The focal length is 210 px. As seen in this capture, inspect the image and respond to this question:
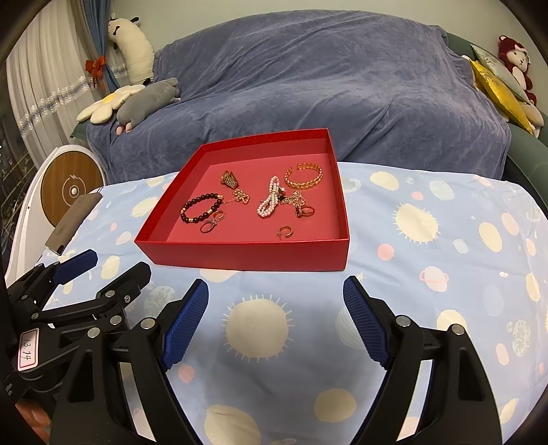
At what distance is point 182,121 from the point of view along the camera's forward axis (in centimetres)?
77.1

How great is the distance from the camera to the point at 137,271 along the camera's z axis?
0.412 feet

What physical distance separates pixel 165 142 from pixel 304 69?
0.75 m

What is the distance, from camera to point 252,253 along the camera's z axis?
0.638ft

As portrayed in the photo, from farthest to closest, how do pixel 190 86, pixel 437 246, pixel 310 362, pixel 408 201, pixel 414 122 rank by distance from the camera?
pixel 190 86, pixel 414 122, pixel 408 201, pixel 437 246, pixel 310 362

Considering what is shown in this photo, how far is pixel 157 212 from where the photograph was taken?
0.26 metres

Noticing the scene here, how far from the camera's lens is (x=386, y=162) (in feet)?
2.19

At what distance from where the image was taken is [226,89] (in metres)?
0.95

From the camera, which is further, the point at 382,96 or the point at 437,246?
the point at 382,96

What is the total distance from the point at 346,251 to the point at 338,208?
0.239ft

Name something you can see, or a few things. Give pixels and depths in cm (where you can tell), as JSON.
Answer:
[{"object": "gold watch", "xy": [229, 179], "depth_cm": 33.0}, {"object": "pearl strand", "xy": [269, 202]}, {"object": "grey phone-like slab", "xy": [74, 217]}, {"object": "shallow red box", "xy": [247, 257], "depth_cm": 20.0}, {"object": "blue cover", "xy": [308, 79], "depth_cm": 81.9}, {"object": "light blue planet-print cloth", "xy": [445, 257], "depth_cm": 18.4}]

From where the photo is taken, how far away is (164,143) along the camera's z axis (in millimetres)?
813

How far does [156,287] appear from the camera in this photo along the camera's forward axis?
223mm

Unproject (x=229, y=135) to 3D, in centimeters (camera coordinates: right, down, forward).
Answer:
(-17.2, -33.4, 75.0)

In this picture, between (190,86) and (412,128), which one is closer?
(412,128)

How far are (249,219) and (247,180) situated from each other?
91mm

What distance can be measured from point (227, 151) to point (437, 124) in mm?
749

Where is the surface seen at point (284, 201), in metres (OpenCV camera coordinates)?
(0.013, -0.028, 0.285)
